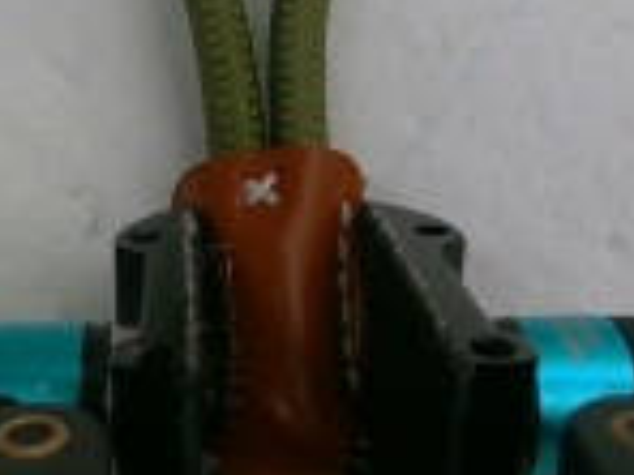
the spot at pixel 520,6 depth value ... 5.0 in
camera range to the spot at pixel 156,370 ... 2.7 in
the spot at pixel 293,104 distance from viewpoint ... 3.8 in
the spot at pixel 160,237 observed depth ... 3.4 in
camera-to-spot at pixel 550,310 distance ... 4.6 in
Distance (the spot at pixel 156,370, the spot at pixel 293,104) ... 1.4 in
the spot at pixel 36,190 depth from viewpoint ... 4.5 in
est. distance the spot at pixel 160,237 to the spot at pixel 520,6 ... 2.5 in
